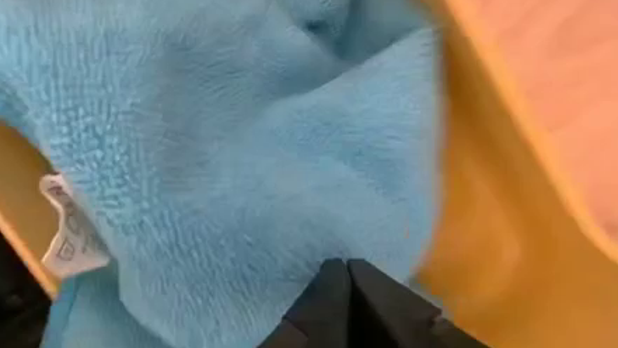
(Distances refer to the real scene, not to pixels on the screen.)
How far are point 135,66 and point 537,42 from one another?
17.5cm

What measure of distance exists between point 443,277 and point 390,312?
12.1 cm

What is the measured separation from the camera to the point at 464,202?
0.601 ft

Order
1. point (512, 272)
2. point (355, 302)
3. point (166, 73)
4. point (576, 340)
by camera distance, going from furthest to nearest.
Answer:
1. point (512, 272)
2. point (576, 340)
3. point (166, 73)
4. point (355, 302)

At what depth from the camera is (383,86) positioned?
12.5 centimetres

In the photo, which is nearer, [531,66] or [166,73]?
[166,73]

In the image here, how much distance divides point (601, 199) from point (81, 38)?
0.226 metres

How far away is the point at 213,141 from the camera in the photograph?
4.69 inches

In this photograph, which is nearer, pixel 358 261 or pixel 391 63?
pixel 358 261

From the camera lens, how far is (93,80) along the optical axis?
107mm

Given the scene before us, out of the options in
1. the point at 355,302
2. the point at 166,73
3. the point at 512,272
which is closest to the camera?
the point at 355,302

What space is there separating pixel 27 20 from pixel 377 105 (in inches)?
3.45

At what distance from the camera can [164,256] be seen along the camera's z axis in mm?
108

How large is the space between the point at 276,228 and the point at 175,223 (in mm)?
24

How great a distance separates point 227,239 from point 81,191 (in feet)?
0.121

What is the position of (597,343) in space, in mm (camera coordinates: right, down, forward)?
(90, 53, 139)

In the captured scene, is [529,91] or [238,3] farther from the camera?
[529,91]

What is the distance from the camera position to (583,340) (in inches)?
5.62

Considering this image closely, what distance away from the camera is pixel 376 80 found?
4.94 inches

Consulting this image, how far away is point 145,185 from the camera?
0.352 ft

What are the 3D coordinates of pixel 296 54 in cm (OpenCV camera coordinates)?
(-0.4, -3.5, 13.5)

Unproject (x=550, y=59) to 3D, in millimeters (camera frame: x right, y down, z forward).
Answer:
(107, -51, 207)

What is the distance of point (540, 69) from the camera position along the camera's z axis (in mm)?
207
